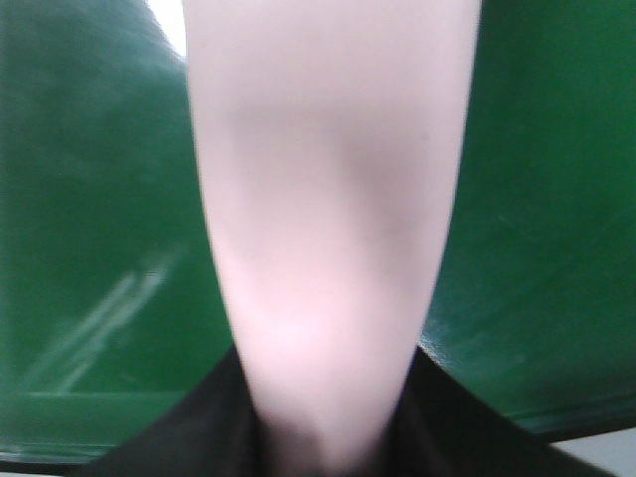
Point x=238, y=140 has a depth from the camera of 74 millimeters.
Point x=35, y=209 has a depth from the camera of 188 millimeters.
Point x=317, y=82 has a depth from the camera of 70 millimeters.
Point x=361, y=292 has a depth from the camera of 78 millimeters.
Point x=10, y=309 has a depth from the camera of 204 millimeters.
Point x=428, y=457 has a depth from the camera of 63 millimeters.
